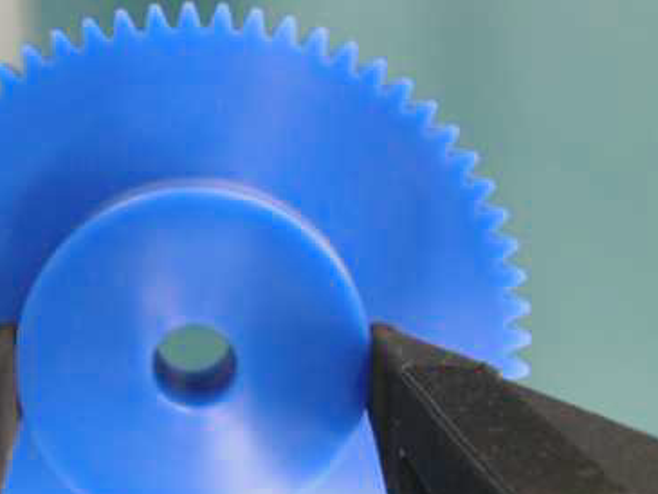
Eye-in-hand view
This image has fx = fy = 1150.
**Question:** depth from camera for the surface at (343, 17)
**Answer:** 0.297 m

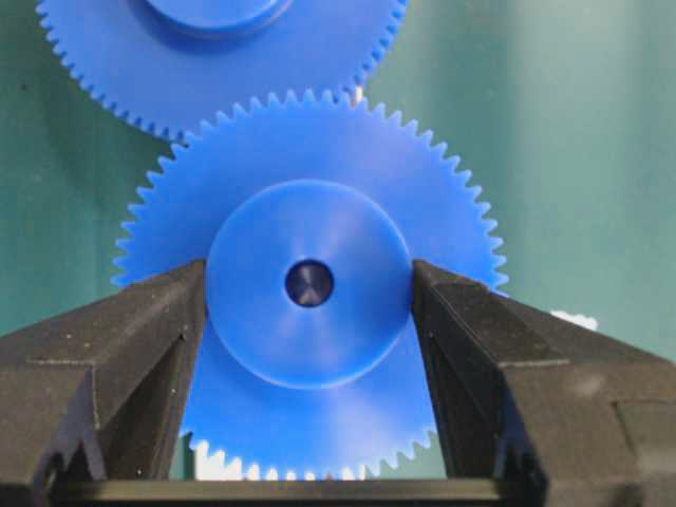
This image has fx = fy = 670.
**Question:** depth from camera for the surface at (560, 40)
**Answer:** 0.260 m

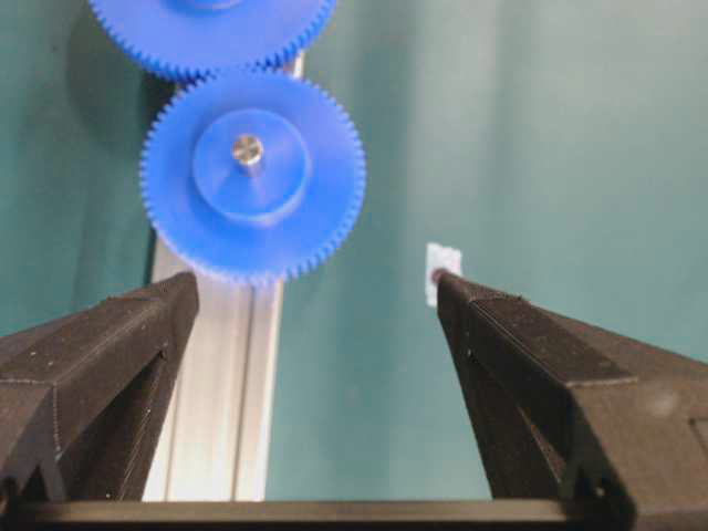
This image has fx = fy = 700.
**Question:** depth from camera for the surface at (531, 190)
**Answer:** 0.378 m

